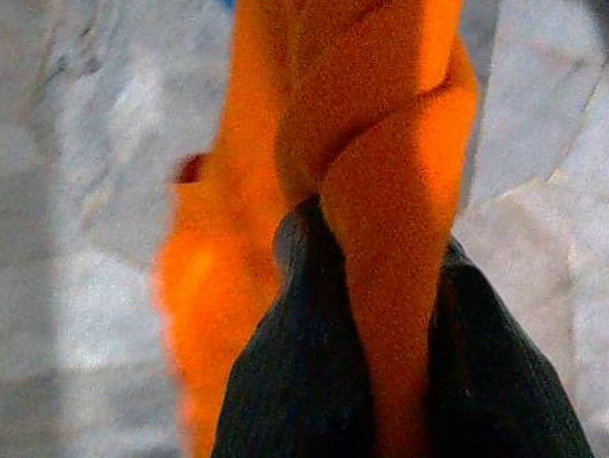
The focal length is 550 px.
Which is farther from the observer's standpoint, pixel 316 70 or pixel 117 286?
pixel 117 286

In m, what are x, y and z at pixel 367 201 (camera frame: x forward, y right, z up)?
(0.063, 0.007, 0.003)

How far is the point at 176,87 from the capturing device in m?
0.765

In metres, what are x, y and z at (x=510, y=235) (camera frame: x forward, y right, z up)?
(0.671, 0.254, -0.008)

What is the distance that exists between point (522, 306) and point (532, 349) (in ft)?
2.130

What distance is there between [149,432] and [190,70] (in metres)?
0.476

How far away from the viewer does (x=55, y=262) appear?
2.450 ft

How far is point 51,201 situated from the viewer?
76.6 cm

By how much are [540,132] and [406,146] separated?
693 mm

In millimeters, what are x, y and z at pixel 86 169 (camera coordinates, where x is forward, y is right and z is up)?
(765, -296, 81)

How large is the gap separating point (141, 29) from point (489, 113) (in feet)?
1.629

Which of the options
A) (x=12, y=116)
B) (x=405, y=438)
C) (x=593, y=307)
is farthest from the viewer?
(x=12, y=116)

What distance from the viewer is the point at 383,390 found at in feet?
0.190

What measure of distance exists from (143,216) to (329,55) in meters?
0.700

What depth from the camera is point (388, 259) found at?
61 millimetres

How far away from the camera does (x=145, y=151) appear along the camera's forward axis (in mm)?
755

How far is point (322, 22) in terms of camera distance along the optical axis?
73 mm

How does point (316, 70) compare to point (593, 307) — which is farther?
point (593, 307)

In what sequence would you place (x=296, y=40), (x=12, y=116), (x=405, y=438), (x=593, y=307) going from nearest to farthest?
(x=405, y=438) < (x=296, y=40) < (x=593, y=307) < (x=12, y=116)

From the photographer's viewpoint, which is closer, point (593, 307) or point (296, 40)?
point (296, 40)

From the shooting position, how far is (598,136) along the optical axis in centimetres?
67.5

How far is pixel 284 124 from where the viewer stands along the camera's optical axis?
0.080 meters

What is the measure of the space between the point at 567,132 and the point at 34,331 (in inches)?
28.72
